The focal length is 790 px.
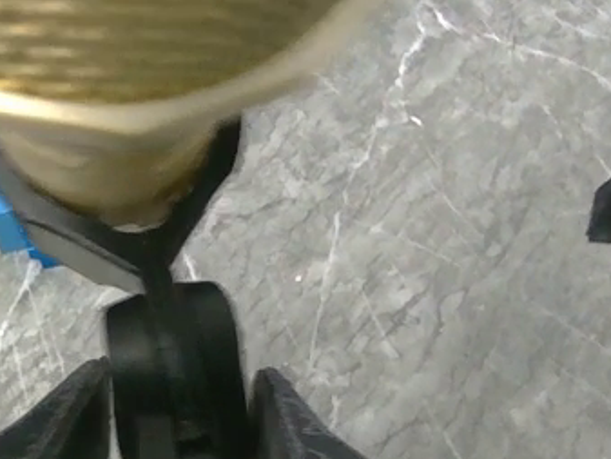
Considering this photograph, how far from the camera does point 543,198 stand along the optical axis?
435 mm

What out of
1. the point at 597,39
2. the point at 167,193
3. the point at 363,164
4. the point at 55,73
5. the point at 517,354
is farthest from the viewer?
the point at 597,39

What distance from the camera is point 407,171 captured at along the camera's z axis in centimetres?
44.1

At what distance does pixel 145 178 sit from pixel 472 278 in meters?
0.326

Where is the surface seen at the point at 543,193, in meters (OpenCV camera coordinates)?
(0.125, -0.018, 0.438)

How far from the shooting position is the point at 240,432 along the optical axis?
114 millimetres

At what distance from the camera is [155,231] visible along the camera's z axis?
0.360 feet

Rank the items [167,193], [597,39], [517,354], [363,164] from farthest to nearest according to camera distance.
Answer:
[597,39] > [363,164] > [517,354] > [167,193]

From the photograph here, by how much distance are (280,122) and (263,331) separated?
0.138 metres

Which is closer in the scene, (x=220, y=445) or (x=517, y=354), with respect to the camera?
(x=220, y=445)

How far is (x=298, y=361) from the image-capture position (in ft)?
1.200

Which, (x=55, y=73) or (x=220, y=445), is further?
(x=220, y=445)

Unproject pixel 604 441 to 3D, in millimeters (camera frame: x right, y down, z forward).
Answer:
(130, 93, 353)

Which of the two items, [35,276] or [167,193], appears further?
[35,276]

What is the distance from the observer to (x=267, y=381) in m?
0.131

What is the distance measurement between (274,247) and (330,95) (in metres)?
0.116

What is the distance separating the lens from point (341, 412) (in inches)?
13.86

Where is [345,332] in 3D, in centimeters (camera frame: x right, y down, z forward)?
(1.8, 5.0, 37.7)

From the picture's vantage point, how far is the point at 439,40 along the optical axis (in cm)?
50.8

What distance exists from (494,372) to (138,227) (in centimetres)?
29.0

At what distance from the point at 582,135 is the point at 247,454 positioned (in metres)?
0.394

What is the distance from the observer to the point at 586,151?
1.502 ft

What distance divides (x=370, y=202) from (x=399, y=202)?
0.015m
